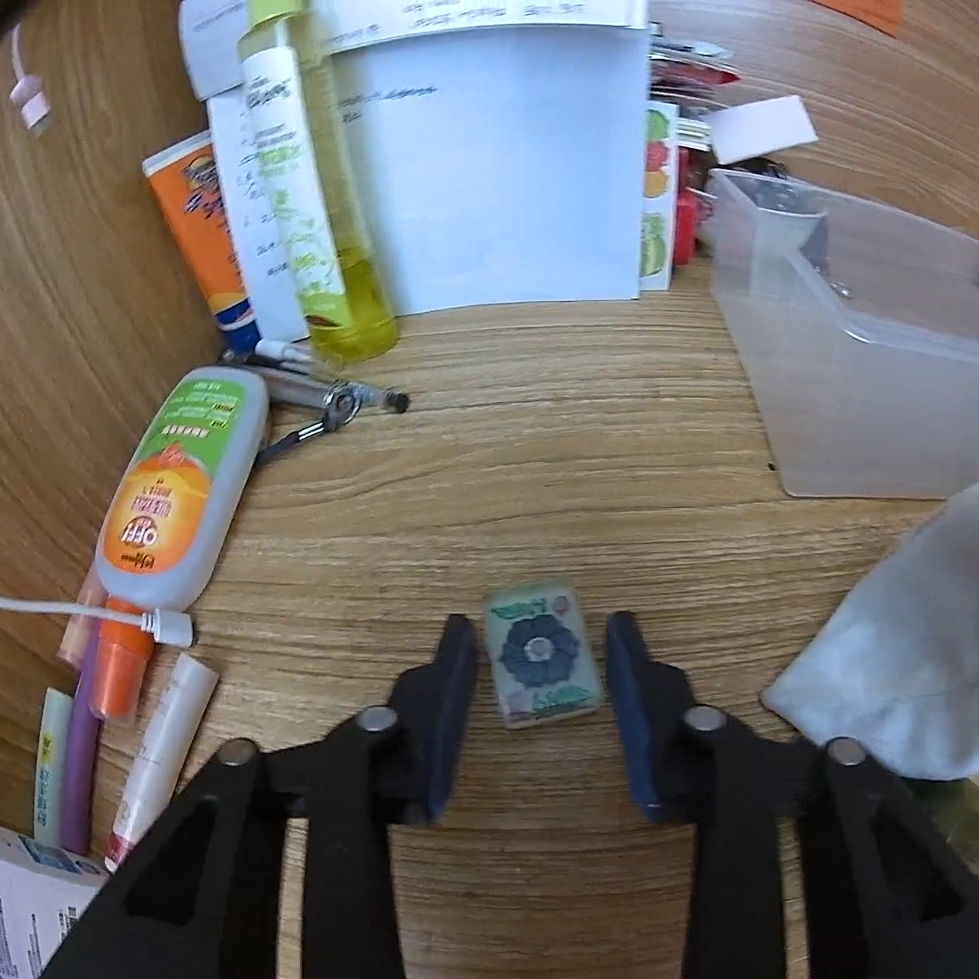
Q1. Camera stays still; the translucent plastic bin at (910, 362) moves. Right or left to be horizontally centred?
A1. Left.

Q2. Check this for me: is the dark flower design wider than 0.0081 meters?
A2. Yes.

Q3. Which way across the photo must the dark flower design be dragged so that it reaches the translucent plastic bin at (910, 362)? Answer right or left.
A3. Right.

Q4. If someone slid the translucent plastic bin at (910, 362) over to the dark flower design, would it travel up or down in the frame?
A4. Down.

